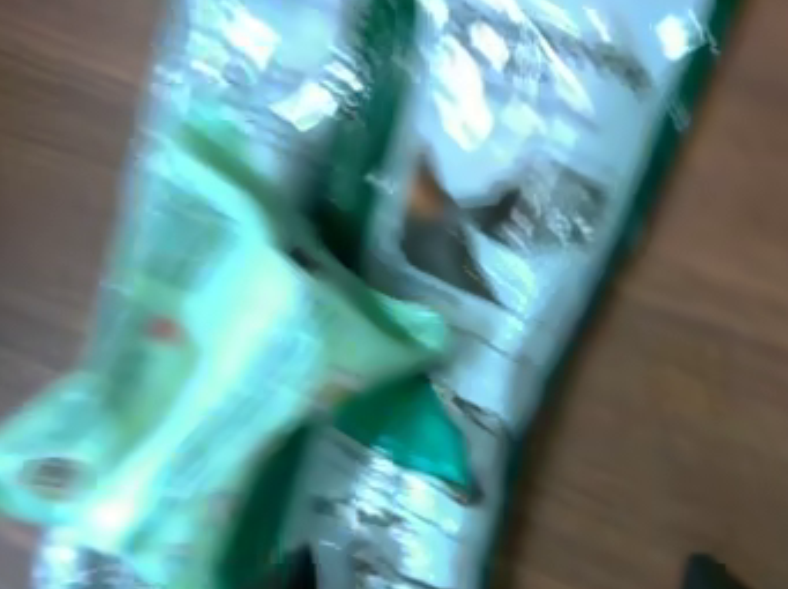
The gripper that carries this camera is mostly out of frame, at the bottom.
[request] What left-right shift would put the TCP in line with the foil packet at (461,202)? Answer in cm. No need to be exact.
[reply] 1 cm to the left
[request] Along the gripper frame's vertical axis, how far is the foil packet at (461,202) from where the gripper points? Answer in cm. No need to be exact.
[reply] 2 cm up
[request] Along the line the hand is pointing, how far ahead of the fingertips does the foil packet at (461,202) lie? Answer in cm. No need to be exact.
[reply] 10 cm
